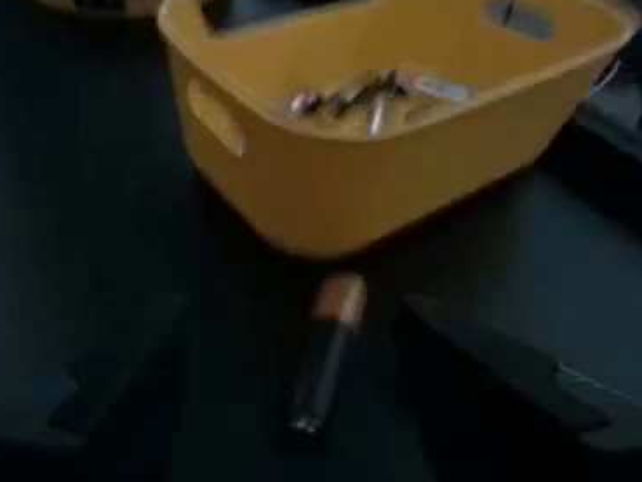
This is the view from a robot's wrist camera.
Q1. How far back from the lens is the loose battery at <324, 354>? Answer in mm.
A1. 157 mm.

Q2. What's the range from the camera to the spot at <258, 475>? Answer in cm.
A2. 14 cm.

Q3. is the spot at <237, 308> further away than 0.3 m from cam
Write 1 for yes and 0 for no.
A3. 0

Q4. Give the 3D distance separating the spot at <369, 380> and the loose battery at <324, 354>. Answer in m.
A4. 0.02 m.

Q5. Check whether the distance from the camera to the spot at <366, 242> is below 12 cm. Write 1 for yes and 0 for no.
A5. 0

